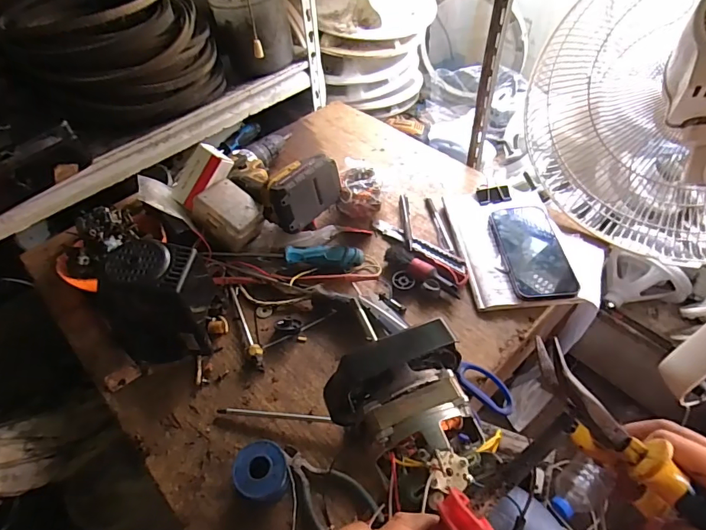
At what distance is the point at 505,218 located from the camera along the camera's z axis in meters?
0.66

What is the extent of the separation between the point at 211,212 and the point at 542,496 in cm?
67.5

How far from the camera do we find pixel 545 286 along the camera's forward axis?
23.56 inches

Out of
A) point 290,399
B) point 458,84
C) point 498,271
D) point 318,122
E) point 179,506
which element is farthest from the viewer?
point 458,84

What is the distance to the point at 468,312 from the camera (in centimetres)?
59.1

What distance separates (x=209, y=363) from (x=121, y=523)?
318 mm

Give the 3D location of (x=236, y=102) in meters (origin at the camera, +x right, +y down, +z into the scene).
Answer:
(-0.214, -0.296, 0.806)

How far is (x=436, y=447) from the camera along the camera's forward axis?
30.3 centimetres

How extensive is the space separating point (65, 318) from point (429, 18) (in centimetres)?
95.0

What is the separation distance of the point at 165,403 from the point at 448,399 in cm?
36.1

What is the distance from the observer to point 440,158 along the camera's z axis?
807 mm

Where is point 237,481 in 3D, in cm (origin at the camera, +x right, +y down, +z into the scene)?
(-11.5, 21.4, 43.8)

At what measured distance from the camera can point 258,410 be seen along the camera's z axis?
51.3cm

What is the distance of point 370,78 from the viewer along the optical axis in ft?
3.30

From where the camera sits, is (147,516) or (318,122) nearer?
(147,516)

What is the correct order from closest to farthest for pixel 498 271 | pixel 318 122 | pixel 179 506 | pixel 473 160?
pixel 179 506, pixel 498 271, pixel 473 160, pixel 318 122

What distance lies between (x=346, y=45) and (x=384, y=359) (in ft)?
2.70

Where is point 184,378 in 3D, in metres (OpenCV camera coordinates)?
(-0.209, 0.140, 0.543)

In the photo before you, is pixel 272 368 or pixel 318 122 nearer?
pixel 272 368

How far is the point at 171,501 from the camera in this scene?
453 mm

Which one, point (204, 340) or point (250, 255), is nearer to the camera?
point (204, 340)

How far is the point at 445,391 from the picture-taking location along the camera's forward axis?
330 mm

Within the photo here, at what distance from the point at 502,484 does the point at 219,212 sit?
506 millimetres
